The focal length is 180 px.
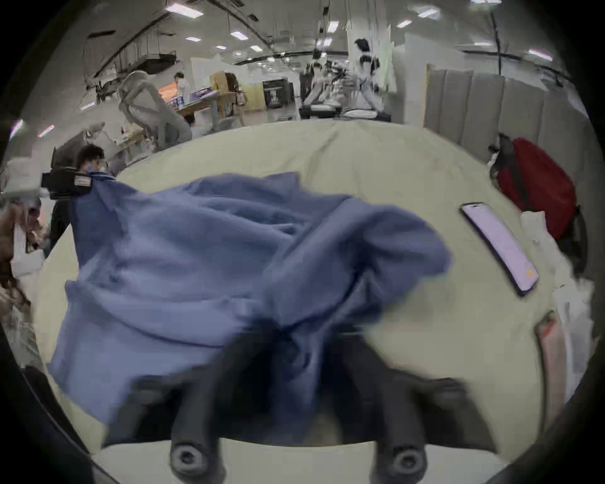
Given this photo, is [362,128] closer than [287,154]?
No

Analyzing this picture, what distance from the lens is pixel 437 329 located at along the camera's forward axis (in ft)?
0.317

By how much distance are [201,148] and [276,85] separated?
7640mm

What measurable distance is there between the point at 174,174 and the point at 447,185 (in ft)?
1.845

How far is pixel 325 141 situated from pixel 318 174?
0.555 ft

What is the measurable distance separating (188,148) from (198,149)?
10.9cm

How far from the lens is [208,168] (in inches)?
12.57

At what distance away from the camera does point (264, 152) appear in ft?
1.104

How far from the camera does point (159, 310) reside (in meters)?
0.100

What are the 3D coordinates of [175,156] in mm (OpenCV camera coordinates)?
(-454, -305, 485)

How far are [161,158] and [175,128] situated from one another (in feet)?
1.654

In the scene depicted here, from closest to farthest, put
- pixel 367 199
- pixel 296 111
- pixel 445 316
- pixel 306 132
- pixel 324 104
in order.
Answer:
pixel 445 316 < pixel 367 199 < pixel 306 132 < pixel 324 104 < pixel 296 111

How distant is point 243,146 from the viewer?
15.65 inches

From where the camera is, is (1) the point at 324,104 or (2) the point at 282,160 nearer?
(2) the point at 282,160

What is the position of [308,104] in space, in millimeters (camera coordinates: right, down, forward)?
(104, -2568, 2697)

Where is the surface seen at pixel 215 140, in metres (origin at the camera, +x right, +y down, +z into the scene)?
(-0.305, -0.357, 0.515)

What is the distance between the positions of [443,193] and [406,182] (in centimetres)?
5.9

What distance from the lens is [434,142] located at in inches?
15.03

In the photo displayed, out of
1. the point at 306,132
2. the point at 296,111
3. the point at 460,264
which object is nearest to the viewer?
the point at 460,264

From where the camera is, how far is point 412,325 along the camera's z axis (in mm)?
90

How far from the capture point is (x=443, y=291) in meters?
0.098

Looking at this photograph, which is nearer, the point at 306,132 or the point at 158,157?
the point at 306,132

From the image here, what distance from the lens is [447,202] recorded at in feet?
0.612
